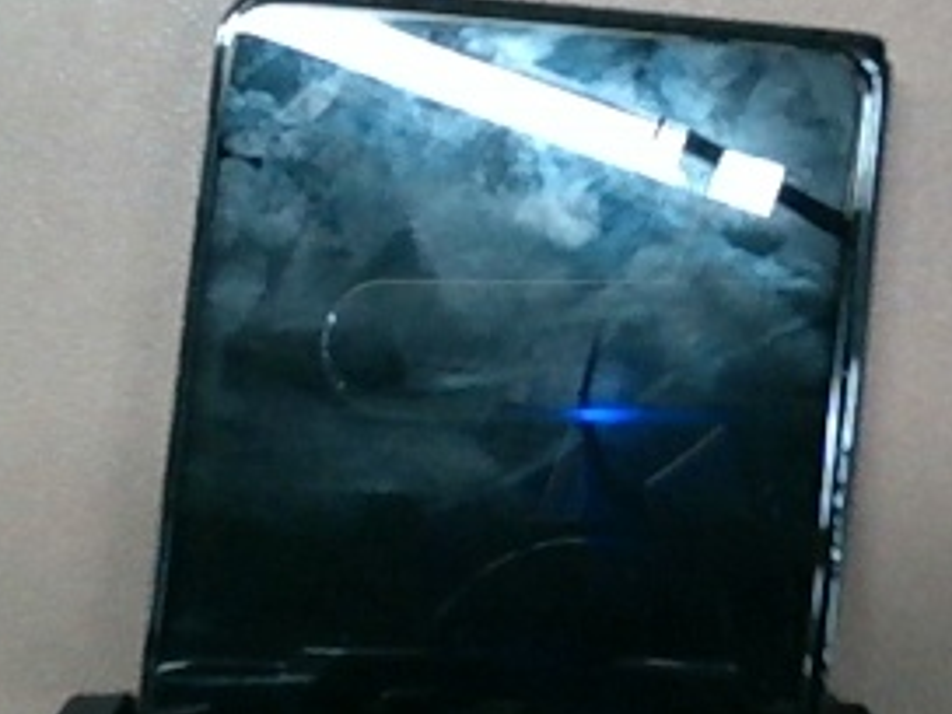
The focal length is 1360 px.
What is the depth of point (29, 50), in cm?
15.7
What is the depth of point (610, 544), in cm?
14.5
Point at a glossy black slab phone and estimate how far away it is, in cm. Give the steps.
Position in the image: (509, 498)
Edge pixels: (165, 532), (830, 595)
Span in pixels = sqrt((830 - 165)^2 + (595 - 532)^2) = 668 px
Physical span ≈ 7.2 cm
Depth = focal length * physical span / span in pixels = 1360 * 7.2 / 668 = 14.7 cm
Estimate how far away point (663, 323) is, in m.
0.146
